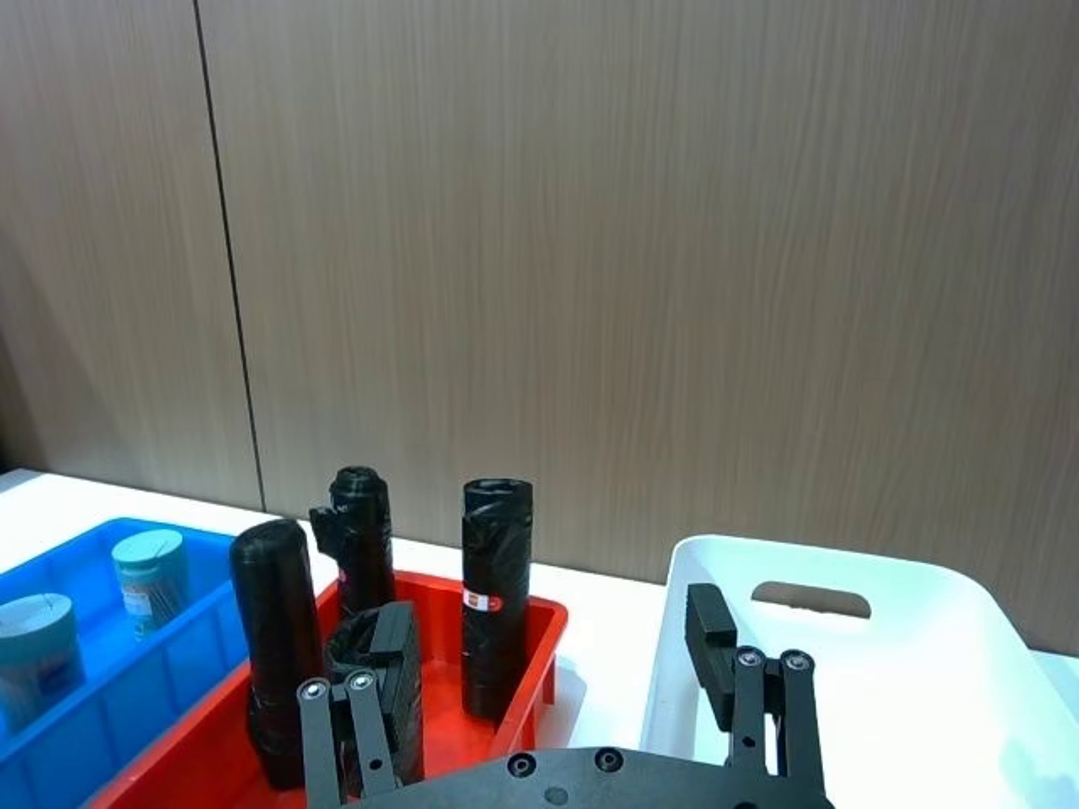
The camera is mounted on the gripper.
A ruler laid along the black cylinder near <496, 523> would read about 16.3 centimetres.
The straight-line distance between the blue box near <140, 686> and the black cylinder near <496, 523> is 24.7 centimetres.
From the image, the width of the black cylinder near <496, 523> is estimated at 4.1 centimetres.
